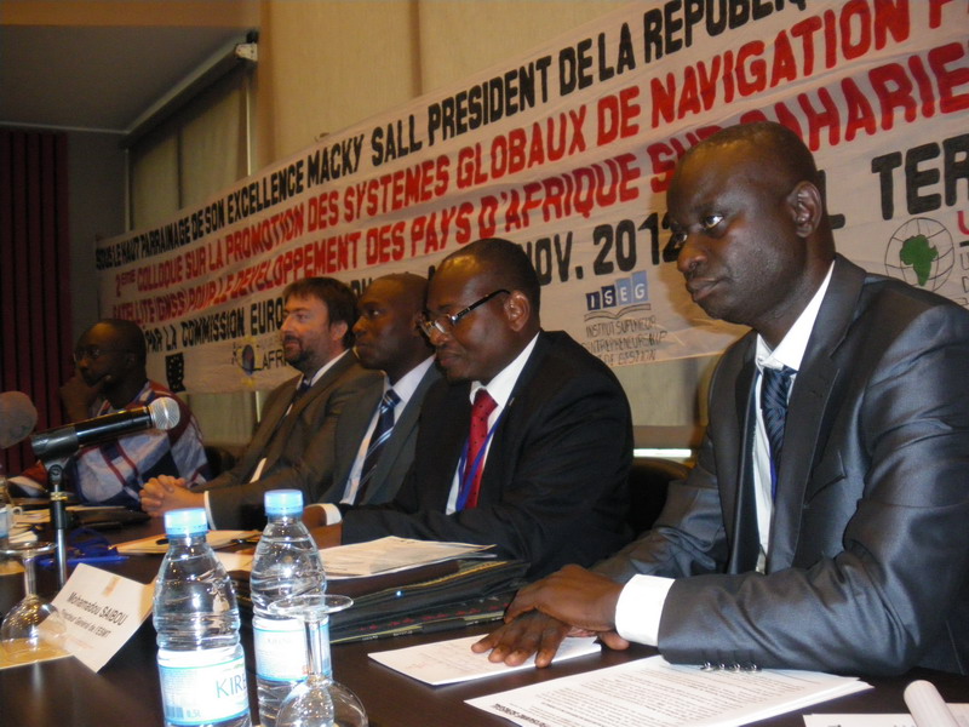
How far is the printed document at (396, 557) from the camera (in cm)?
137.1
